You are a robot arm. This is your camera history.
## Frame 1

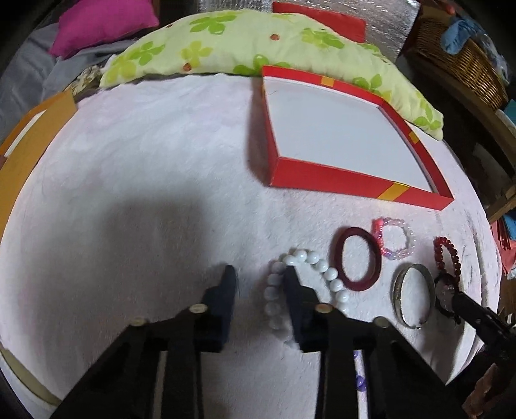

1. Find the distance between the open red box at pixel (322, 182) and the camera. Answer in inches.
6.2
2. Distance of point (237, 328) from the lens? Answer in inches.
4.4
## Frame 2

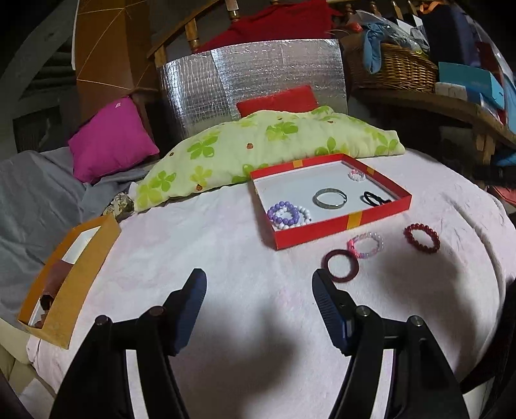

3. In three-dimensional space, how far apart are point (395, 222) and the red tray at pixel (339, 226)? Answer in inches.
4.3
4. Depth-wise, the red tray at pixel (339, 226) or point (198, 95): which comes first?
red tray at pixel (339, 226)
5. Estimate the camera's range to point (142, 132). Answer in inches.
26.1
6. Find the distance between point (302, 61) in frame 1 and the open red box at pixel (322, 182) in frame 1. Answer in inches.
11.2
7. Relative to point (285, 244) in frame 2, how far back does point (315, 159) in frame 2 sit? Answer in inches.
8.5
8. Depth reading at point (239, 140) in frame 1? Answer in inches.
7.6
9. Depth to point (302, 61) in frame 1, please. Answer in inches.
10.6
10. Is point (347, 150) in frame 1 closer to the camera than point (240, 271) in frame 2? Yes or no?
yes
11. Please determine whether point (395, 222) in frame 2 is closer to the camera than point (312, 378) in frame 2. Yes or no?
no
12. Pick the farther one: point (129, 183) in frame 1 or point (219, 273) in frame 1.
point (129, 183) in frame 1
